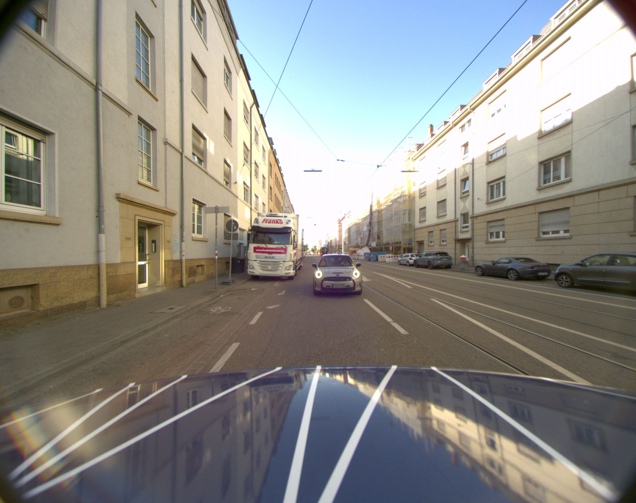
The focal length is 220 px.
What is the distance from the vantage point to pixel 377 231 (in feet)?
139

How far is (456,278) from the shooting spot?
13.7 meters

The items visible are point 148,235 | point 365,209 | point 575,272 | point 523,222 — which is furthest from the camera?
point 365,209

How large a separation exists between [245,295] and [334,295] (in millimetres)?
3523

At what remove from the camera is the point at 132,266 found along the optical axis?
666 centimetres

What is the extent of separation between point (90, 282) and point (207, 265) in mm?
6113

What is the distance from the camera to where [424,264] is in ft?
69.3

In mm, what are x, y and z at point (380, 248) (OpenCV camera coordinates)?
(12772, -1131, 46413)

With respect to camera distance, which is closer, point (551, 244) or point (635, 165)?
point (635, 165)

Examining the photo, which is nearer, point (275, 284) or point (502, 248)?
point (275, 284)

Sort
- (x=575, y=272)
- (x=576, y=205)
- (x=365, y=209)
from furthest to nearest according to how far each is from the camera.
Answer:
(x=365, y=209) → (x=576, y=205) → (x=575, y=272)

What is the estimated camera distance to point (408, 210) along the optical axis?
30805 millimetres

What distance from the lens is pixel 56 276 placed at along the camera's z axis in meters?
4.61

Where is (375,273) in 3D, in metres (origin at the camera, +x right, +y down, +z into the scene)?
(4.15, 1.43, 16.45)

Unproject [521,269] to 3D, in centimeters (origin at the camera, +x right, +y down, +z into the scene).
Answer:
(1061, 80, 1174)

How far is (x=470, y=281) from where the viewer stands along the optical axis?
12.2 m

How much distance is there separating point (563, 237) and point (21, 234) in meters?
21.8

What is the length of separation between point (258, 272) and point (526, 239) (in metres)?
17.7

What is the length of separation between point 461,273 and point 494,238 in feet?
16.3

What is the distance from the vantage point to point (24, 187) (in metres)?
4.60

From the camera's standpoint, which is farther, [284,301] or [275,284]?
[275,284]

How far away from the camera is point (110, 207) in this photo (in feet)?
19.4

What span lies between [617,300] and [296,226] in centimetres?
1359
